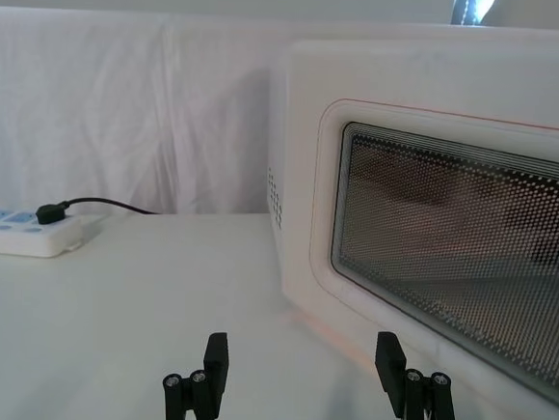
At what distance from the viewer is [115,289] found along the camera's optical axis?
0.419 metres

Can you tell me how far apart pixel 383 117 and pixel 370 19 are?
71.4 cm

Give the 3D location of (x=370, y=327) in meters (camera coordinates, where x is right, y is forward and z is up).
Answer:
(0.067, 0.281, -0.087)

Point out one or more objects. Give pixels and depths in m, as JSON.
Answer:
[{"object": "white power strip", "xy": [22, 230], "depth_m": 0.483}]

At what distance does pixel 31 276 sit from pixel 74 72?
33.1 centimetres

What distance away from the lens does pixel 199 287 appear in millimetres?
427

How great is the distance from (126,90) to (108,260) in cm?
28.6

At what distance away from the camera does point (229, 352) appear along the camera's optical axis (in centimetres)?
32.9

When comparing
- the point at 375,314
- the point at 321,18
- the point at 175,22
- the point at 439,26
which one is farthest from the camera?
the point at 321,18

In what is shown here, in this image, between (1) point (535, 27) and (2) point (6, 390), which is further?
(1) point (535, 27)

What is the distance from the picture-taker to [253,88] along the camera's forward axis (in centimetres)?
63.0

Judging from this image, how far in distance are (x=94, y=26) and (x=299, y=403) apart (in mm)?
592

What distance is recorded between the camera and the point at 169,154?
0.653 metres

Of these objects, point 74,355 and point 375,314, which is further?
point 74,355

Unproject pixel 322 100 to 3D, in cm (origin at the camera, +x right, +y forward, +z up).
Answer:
(3.3, 29.2, 8.3)

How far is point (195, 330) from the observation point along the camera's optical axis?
14.02 inches

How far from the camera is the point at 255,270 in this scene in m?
0.462

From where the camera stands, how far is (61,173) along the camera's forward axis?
647 millimetres
